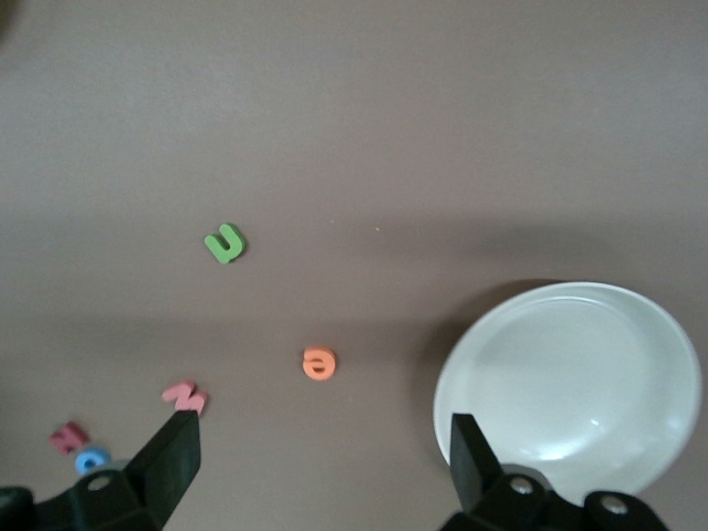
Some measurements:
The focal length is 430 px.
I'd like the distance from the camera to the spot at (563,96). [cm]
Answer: 29.2cm.
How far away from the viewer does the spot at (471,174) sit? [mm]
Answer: 306mm.
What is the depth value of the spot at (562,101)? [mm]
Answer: 293mm.
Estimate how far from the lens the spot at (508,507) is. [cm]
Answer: 9.7cm.
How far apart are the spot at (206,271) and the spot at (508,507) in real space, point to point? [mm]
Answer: 280mm.
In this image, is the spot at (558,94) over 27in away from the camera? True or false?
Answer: False.
